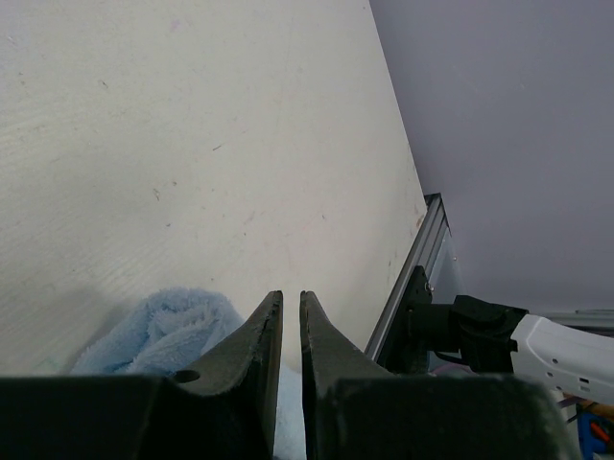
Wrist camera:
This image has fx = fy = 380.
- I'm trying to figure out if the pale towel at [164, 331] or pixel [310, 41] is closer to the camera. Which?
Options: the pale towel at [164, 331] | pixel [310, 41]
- the pale towel at [164, 331]
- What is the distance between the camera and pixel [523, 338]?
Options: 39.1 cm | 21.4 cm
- 39.1 cm
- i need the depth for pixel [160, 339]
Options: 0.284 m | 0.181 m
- 0.181 m
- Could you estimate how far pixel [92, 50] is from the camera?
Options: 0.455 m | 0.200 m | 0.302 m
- 0.200 m
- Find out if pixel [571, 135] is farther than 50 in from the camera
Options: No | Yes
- No
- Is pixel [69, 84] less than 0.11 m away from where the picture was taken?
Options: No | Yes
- No
